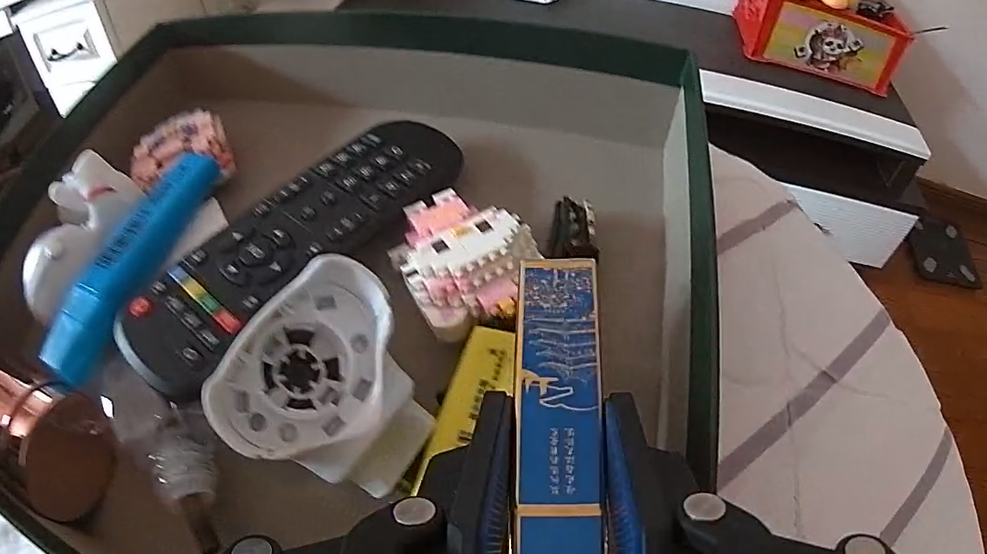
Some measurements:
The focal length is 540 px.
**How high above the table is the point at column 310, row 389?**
around 1.4 in

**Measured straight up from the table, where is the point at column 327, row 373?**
around 1.3 in

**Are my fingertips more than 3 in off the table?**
no

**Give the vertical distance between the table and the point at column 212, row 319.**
around 1.3 in

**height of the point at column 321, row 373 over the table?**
around 1.4 in

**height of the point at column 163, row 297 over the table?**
around 1.4 in

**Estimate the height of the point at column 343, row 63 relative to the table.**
around 1.0 in

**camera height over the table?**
around 6.3 in

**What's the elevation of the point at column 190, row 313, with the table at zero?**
around 1.4 in

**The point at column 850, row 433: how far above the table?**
around 0.0 in

